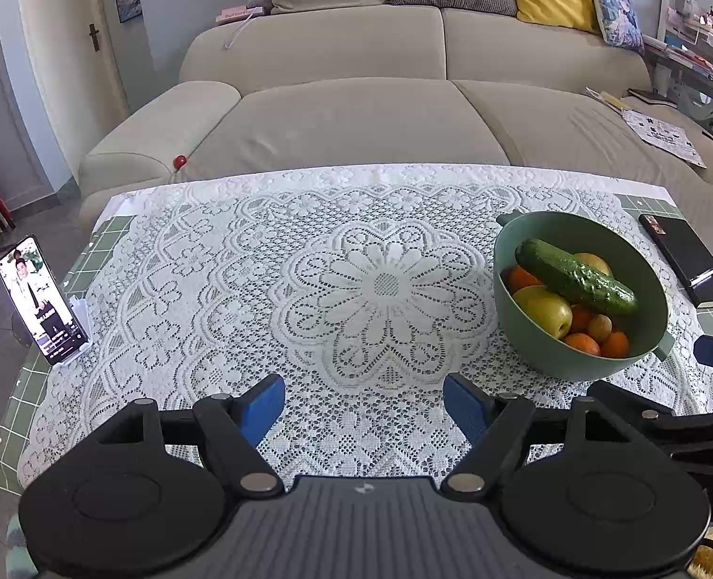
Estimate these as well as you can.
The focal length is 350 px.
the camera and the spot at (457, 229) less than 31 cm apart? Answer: no
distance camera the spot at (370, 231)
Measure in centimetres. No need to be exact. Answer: 46
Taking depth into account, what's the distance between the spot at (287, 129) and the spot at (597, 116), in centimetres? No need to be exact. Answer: 88
